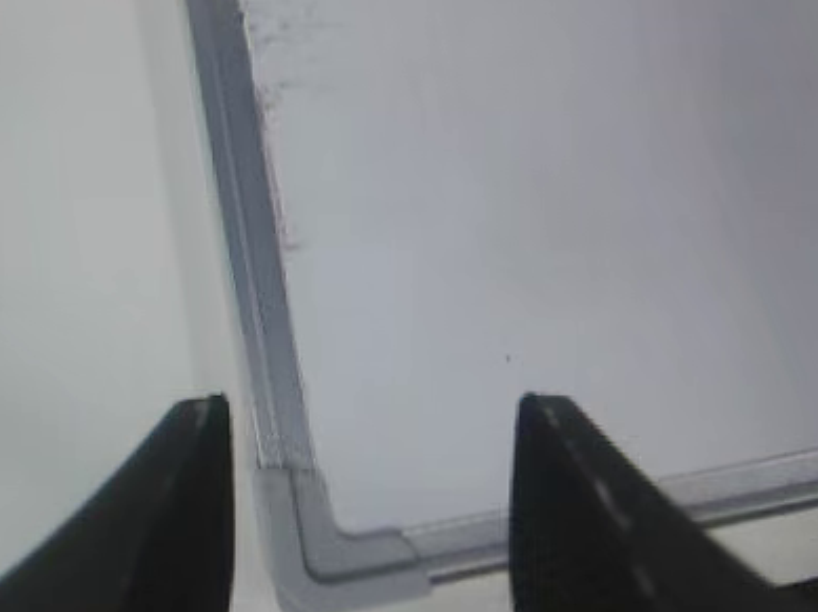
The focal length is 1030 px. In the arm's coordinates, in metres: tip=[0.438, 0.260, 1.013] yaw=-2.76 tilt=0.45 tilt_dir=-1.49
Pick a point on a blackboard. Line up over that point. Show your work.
Blackboard: pixel (295, 537)
Going straight down, the gripper lands at: (273, 350)
Gap right in the picture ≈ 0.007 m
Gap up in the picture ≈ -0.056 m
Picture right, in the arm's axes = (cos(yaw), sin(yaw)) = (cos(-2.76), sin(-2.76)) = (-0.928, -0.372)
Picture up, in the arm's axes = (-sin(yaw), cos(yaw)) = (0.372, -0.928)
Move = gap right * picture right + gap up * picture up = 0.007 * (-0.928, -0.372) + (-0.056) * (0.372, -0.928) = (-0.027, 0.049) m
Goal = tip + move = (0.438, 0.260) + (-0.027, 0.049) = (0.411, 0.309) m
Distance to move = sqrt((-0.027)^2 + 0.049^2) = 0.056 m
Lined up already (within 0.02 m)? 0.056 >= 0.02, so no
